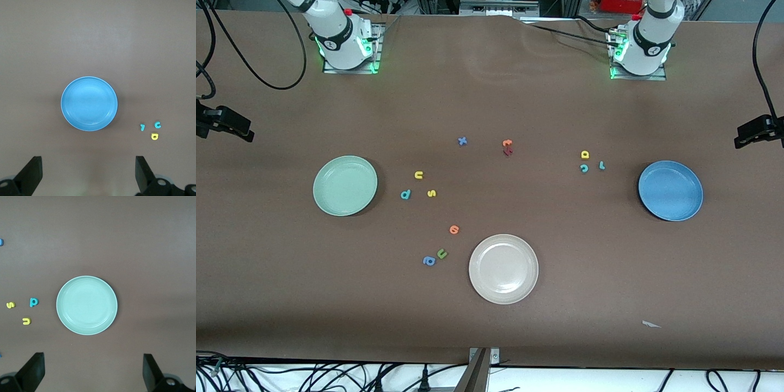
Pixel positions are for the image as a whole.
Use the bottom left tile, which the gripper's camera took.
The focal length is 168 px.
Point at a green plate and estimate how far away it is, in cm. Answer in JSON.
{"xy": [86, 305], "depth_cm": 56.5}
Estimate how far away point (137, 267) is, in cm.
54.5
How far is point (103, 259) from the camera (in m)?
0.542
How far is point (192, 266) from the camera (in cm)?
54.1
